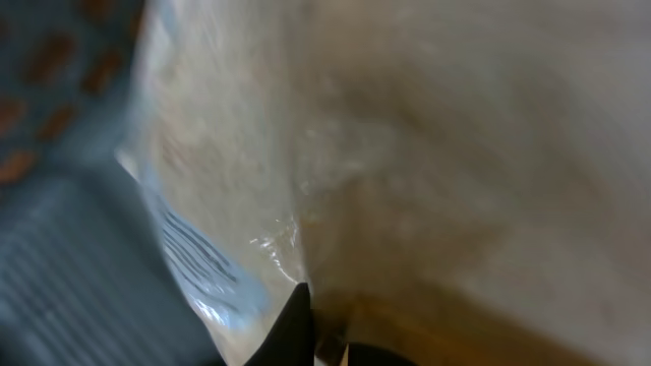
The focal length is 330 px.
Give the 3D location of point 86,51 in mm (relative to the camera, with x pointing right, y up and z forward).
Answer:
(-99, 55, 135)

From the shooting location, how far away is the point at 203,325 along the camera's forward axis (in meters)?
0.197

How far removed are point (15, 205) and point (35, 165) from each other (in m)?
0.040

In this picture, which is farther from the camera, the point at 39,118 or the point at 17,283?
the point at 17,283

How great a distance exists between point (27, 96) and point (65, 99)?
0.013 meters

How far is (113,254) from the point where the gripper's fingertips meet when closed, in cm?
16.3

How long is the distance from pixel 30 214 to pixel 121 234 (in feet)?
0.192

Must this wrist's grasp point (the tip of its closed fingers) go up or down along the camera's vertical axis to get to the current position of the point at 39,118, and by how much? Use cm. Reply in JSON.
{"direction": "up", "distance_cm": 6.4}

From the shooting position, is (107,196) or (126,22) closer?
(126,22)

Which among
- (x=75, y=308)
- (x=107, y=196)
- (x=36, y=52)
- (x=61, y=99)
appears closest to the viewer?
(x=36, y=52)

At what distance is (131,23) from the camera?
0.138m

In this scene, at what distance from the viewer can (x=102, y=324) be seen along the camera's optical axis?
8.27 inches

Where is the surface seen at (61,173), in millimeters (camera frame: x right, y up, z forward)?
(-148, 6, 182)

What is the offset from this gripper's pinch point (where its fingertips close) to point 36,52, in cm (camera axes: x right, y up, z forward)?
(-10.8, 8.3, 2.8)

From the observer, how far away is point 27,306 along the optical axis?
0.217m

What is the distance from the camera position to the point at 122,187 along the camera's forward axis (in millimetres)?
186

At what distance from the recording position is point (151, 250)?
7.58 inches

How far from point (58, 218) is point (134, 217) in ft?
0.169

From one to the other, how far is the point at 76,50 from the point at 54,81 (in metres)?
0.018

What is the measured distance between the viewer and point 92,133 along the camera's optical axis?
172mm

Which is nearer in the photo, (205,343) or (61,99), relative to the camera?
(61,99)

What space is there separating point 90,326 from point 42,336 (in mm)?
39

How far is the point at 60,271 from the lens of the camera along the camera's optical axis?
206mm

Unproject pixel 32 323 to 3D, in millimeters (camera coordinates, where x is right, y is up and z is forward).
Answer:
(-198, -94, 219)

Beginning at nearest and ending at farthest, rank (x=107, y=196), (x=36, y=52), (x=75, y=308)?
(x=36, y=52) < (x=107, y=196) < (x=75, y=308)

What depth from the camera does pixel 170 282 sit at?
0.195 meters
